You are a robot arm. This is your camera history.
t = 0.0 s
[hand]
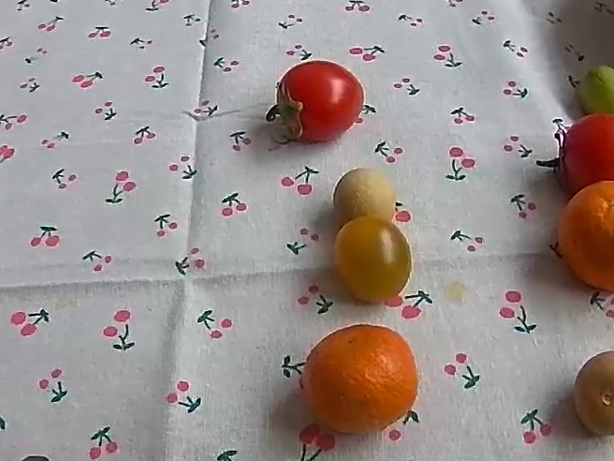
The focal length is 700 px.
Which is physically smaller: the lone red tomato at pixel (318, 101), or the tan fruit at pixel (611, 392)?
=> the tan fruit
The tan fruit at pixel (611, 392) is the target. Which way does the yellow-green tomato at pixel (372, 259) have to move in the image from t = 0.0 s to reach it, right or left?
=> right
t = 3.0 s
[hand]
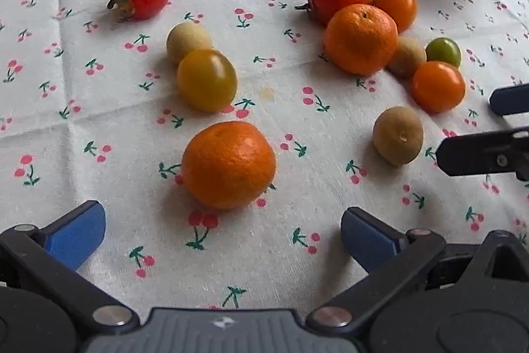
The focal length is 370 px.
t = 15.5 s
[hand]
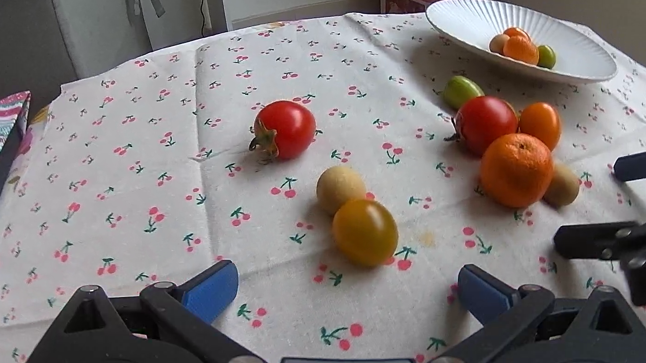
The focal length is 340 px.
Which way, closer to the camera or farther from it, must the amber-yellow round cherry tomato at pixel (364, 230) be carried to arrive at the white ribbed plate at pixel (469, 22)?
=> farther
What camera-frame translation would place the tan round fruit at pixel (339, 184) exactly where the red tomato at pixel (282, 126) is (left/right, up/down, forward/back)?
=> left 3.4 cm; up 3.5 cm; forward 2.7 cm
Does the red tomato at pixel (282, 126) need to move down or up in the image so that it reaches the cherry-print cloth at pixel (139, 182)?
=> down
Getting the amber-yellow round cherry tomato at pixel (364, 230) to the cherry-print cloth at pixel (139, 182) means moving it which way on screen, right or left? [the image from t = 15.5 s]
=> left
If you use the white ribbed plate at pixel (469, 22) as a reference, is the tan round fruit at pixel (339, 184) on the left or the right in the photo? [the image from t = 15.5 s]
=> left
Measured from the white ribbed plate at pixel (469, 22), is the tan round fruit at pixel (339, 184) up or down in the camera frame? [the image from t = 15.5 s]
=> down
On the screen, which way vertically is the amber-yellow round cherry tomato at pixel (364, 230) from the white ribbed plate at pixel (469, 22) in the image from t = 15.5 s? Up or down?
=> down
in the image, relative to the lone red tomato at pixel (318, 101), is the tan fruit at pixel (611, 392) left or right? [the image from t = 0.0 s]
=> right
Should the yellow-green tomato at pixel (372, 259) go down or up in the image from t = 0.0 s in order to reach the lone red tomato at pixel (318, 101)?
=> up
